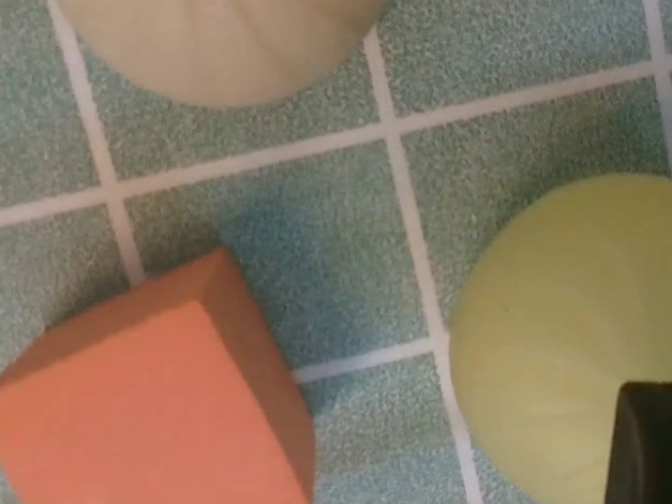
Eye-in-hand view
- What's the distance to the point at (490,394) from the camera position?
- about 14.5 cm
- Estimate how far from the lens the point at (374,217) is.
- about 17.2 cm
- I'm wondering how far the point at (364,480) is from the point at (553,92).
- about 7.9 cm
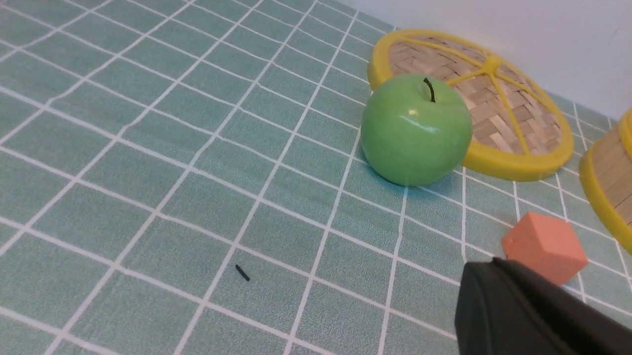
- What's the distance to the point at (321,44) from the camera position?
- about 45.8 cm
- Estimate how far from the lens the point at (467,239) is.
- about 32.9 cm
- I'm wondering how far the point at (509,250) is from the point at (580,265).
- about 4.5 cm
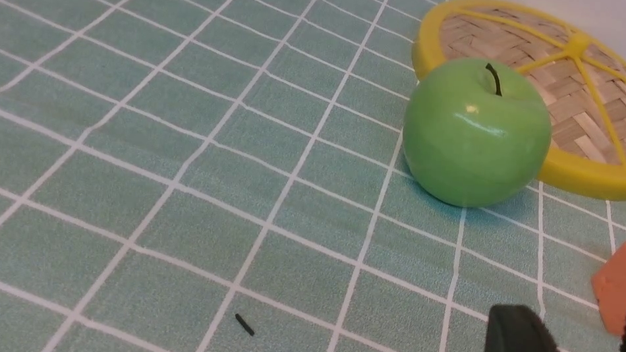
- What's the distance to the point at (513,19) from the camera position?
- about 47.7 cm
- Estimate how far from the lens the point at (6,204) is.
- about 25.8 cm
- I'm wondering how far the point at (310,67) is from the point at (95,182).
- about 17.2 cm
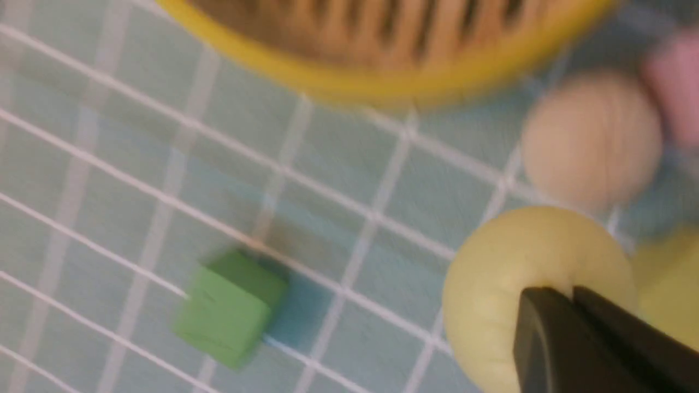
- What's the distance to the point at (668,61) from the camera position?
- about 18.1 cm
- Estimate how far from the lens the point at (394,335) is.
- about 24.3 cm
- I'm wondering how far the point at (270,121) is from the point at (292,26).
- about 5.0 cm
